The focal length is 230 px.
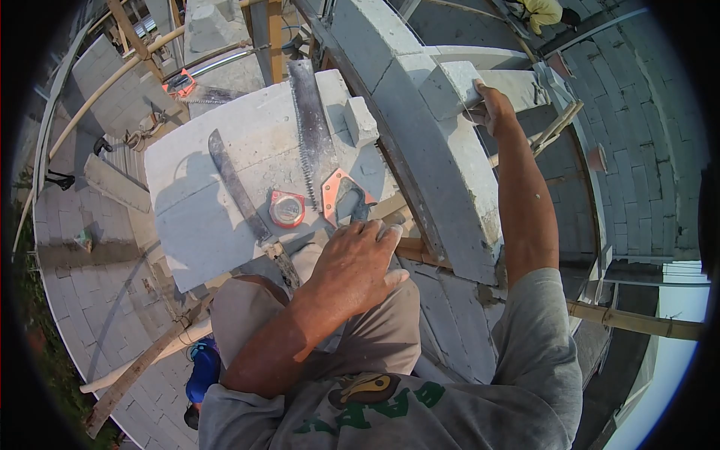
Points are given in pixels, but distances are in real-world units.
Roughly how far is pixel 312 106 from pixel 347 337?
1.824ft

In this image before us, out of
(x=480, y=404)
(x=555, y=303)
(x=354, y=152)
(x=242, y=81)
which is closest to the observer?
(x=480, y=404)

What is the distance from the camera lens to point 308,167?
0.496 m

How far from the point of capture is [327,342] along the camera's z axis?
0.672m

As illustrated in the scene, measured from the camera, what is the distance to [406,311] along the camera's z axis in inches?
20.52

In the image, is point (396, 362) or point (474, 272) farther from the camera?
point (474, 272)

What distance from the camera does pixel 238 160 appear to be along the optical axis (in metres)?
0.455

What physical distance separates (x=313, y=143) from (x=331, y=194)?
0.421ft

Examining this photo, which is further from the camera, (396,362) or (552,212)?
(396,362)

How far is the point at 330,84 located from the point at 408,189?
356 mm

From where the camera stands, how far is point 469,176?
17.55 inches

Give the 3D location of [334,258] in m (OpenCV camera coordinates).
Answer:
(-0.030, 0.036, 0.243)

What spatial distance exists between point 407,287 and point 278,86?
604mm

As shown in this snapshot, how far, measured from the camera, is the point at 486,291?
1.738 ft

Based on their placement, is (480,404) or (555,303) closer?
(480,404)

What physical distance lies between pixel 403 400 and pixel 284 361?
14.3 centimetres

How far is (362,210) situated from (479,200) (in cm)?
26.0

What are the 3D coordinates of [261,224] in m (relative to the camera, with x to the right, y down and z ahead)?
(-0.213, 0.001, 0.453)

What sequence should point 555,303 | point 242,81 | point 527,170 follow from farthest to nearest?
point 242,81 > point 527,170 > point 555,303

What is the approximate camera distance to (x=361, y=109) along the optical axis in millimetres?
458

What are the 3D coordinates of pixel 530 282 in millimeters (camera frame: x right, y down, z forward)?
(189, 66, 204)

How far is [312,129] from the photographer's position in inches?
19.67

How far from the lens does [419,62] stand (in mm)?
423
